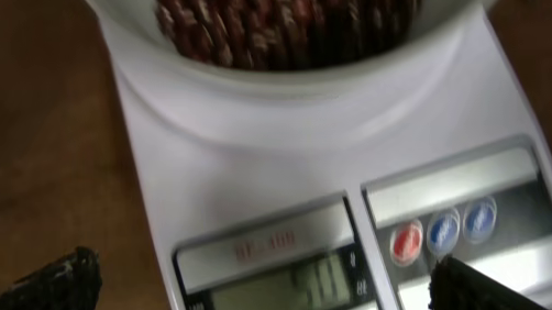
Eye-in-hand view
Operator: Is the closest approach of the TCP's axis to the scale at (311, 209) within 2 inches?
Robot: Yes
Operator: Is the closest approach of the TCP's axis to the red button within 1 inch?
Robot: No
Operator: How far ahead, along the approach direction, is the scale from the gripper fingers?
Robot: 1.5 inches
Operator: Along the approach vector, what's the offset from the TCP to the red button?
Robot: 1.3 inches
